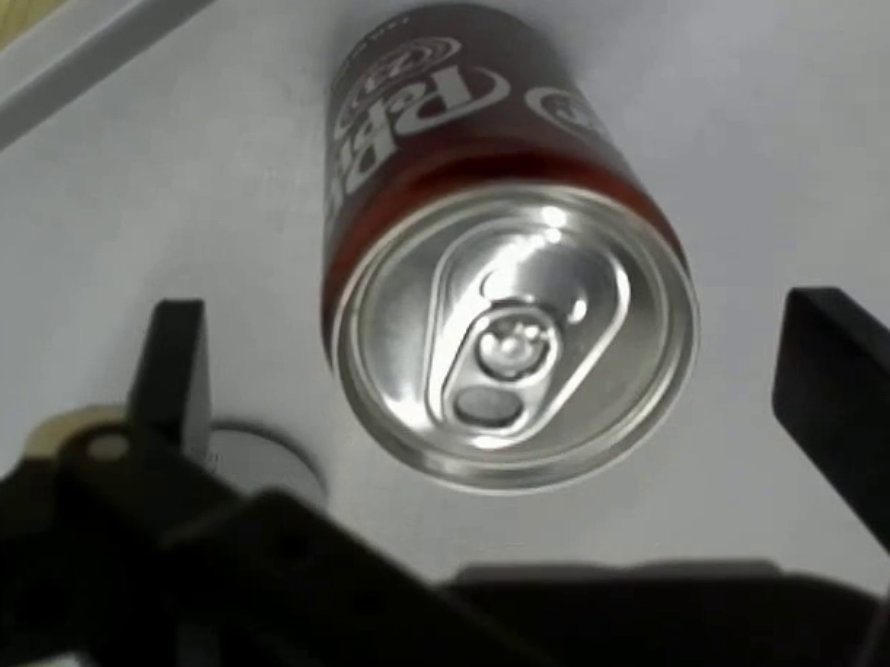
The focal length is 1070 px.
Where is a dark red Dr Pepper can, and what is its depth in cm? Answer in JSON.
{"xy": [507, 281], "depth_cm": 15.5}
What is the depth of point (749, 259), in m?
0.267
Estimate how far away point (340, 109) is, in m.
0.223
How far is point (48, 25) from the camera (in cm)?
23.4
